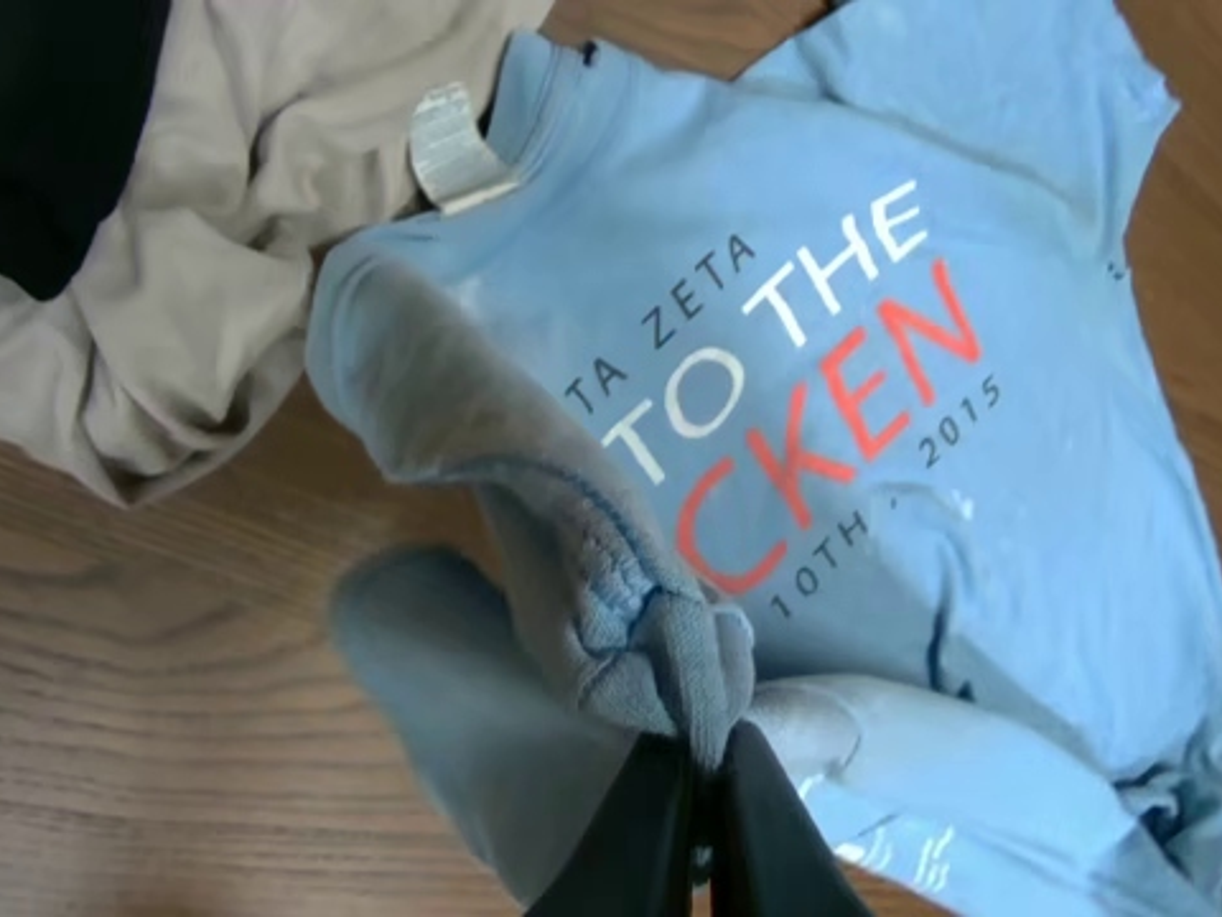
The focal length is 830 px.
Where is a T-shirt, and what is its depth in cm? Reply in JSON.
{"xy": [793, 268], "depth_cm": 32.9}
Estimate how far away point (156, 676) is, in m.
0.270
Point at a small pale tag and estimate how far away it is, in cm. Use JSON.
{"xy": [464, 177], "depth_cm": 26.7}
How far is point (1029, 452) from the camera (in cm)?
40.7
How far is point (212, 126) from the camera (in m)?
0.198
